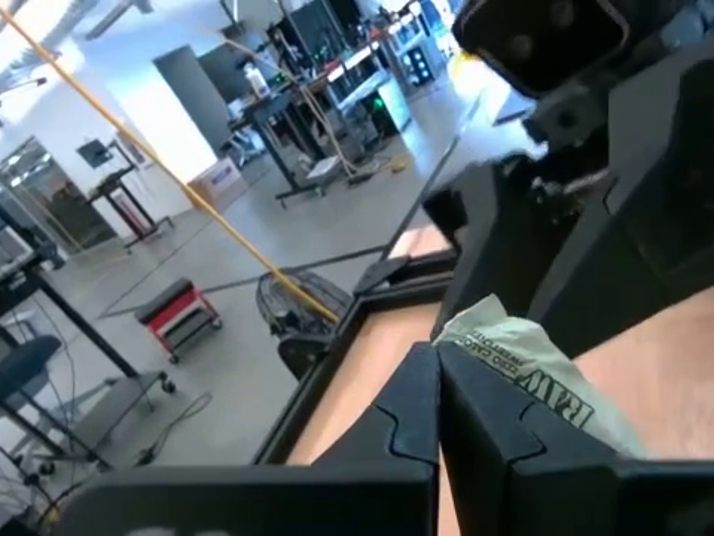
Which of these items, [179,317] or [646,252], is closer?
[646,252]

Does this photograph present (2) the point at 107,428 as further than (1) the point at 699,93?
Yes

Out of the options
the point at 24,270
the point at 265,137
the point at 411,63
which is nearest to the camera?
the point at 24,270

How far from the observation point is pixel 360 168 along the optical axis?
14.977ft

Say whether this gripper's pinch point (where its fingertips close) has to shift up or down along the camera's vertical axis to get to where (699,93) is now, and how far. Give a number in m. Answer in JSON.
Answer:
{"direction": "up", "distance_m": 0.061}

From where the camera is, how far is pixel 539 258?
16.9 centimetres

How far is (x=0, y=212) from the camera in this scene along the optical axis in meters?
2.223

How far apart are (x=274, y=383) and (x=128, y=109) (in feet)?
16.942

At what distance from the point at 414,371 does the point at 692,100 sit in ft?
0.308

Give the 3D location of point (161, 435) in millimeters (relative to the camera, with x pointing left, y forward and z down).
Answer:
(981, 2468, 843)

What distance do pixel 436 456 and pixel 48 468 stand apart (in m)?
3.200

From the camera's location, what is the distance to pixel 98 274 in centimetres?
597.1

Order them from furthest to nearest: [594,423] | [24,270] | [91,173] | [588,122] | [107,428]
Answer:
[91,173] > [107,428] > [24,270] > [588,122] > [594,423]

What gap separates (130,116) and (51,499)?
195.97 inches

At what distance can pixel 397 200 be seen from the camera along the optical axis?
3.448 m

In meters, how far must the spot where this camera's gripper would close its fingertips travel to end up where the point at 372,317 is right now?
0.451

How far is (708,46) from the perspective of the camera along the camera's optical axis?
0.350 ft

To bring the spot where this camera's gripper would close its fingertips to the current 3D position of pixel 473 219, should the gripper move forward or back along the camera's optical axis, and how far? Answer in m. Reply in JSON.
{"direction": "forward", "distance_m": 0.063}

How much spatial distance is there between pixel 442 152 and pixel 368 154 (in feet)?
4.123

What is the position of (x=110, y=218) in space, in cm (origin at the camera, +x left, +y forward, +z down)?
(313.2, 632.5, -63.5)

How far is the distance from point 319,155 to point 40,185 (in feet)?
11.776

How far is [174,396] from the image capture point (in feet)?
8.955

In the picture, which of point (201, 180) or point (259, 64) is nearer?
point (259, 64)

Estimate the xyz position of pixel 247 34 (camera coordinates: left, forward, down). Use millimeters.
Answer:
(1128, 5072, -2415)

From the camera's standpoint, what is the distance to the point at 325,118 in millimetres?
4769

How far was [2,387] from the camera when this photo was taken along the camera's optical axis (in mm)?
2516

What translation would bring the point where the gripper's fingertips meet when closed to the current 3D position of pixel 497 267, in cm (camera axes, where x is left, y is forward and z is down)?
(-2.9, 4.8, -2.0)
